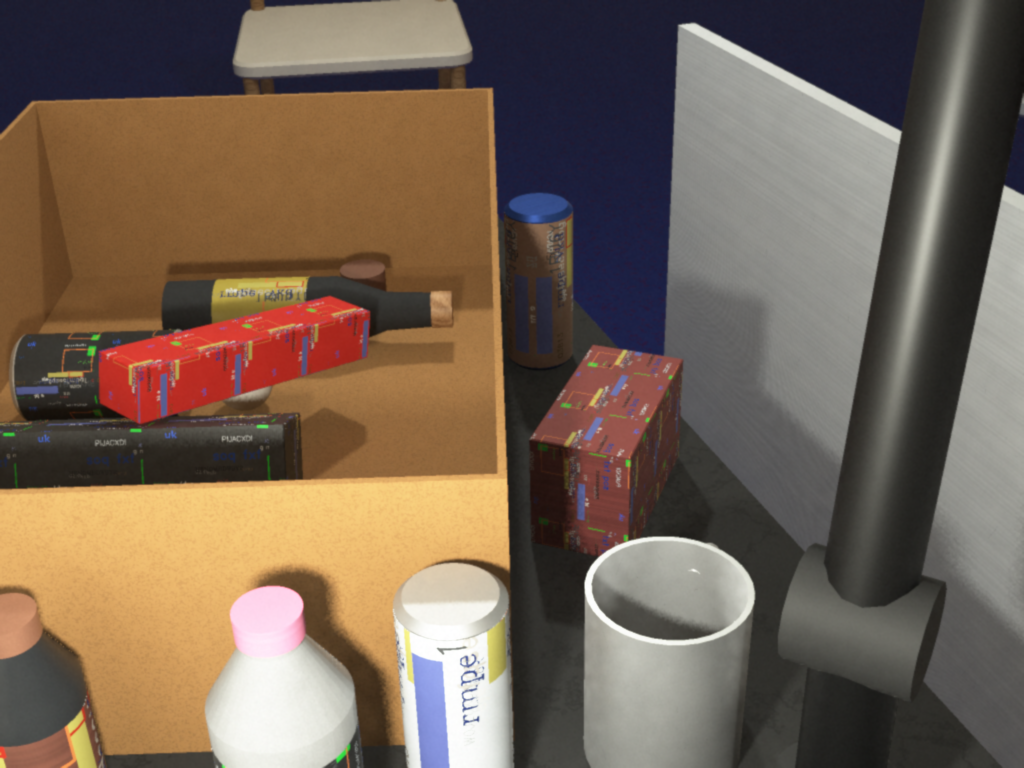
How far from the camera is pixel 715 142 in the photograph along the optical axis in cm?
141.9

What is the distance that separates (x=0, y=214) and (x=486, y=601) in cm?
63.9

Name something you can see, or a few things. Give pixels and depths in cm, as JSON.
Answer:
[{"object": "can", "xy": [539, 280], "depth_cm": 98.7}, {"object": "bottle", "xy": [281, 693], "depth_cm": 53.3}]

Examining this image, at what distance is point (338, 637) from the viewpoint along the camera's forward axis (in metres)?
0.648

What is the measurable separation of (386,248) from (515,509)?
1.316 feet

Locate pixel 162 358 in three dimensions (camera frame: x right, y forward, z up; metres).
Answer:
(-0.224, 0.824, 0.016)

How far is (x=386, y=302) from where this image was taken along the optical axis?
3.416 ft

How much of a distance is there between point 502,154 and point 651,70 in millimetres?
808

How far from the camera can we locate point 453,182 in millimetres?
1158

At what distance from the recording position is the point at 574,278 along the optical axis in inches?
101.41

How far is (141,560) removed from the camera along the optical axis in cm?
62.0

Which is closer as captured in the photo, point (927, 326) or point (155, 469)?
point (927, 326)

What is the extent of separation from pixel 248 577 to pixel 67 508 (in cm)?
9.1

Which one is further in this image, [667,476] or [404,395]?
[404,395]

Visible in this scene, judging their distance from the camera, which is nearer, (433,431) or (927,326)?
(927,326)

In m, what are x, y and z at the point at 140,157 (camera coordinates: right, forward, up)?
(-0.330, 1.139, 0.201)

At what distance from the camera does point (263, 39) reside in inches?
96.63

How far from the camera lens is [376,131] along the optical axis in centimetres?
113.2
